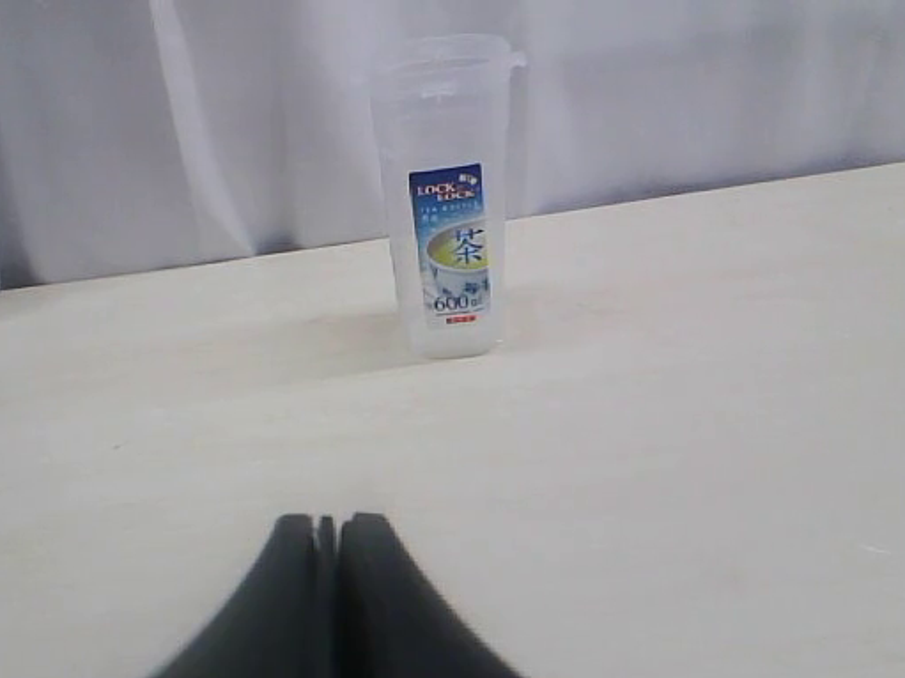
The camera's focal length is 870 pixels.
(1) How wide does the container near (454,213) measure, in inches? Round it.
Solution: Approx. 3 in.
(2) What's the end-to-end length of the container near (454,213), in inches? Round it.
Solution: Approx. 7 in.
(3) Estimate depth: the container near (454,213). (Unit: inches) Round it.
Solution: Approx. 19 in.
